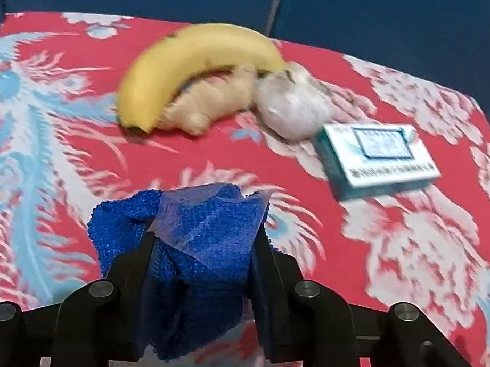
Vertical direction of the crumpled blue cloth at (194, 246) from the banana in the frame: down
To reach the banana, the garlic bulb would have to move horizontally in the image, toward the left.
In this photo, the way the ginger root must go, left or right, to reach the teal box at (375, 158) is right.
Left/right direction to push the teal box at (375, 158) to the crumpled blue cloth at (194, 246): left.
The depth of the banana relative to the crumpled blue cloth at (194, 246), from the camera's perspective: farther.
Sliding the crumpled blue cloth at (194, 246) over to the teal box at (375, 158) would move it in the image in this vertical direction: up.
